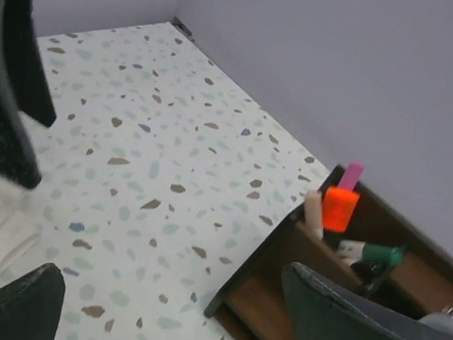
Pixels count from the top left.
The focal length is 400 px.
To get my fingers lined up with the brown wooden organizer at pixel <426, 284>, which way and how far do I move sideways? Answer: right 7.9 inches
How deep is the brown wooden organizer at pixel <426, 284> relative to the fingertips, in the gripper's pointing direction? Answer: 3.3 inches
